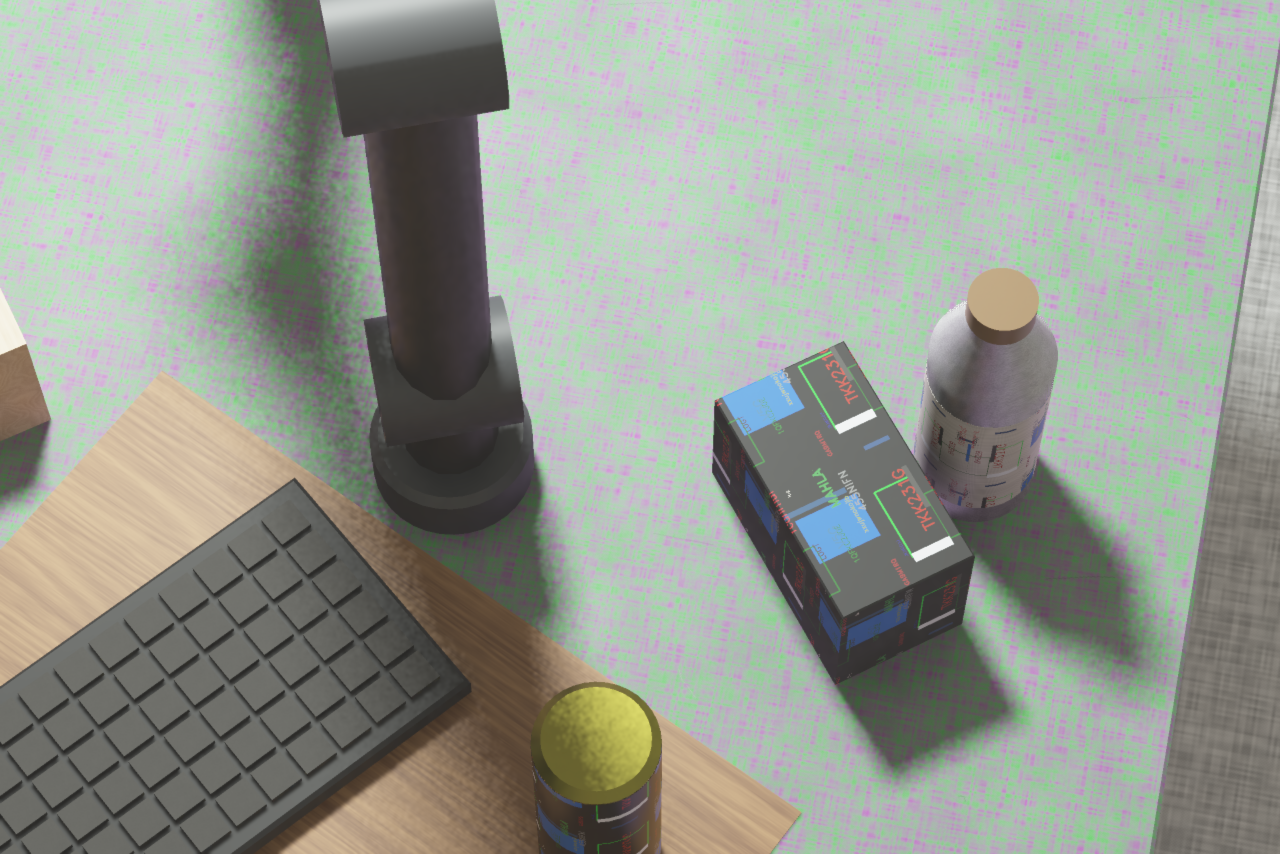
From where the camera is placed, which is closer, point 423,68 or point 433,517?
point 423,68

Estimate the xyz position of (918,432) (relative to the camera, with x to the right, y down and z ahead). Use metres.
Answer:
(0.125, 0.002, 1.636)

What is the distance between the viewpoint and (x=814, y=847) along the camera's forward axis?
159.3 cm

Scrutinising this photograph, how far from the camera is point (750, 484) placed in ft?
5.290

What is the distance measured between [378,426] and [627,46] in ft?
0.827

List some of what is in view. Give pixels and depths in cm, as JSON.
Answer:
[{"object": "can", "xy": [597, 772], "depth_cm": 146.5}]

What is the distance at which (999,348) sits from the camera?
1541mm

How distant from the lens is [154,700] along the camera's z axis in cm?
160.6

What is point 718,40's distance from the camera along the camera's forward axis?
177.8cm

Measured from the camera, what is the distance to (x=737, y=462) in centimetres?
161.8

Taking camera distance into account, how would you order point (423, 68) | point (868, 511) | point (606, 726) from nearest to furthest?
1. point (423, 68)
2. point (606, 726)
3. point (868, 511)

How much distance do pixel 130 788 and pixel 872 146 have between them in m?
0.471

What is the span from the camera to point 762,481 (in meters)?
1.590

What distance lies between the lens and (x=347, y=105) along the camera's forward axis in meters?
1.296

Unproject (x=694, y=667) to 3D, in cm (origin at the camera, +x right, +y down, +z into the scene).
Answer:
(2.4, 10.7, 163.1)

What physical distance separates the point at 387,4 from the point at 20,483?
46.0 centimetres

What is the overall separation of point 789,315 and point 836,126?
0.106 metres

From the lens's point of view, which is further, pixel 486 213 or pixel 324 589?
pixel 486 213
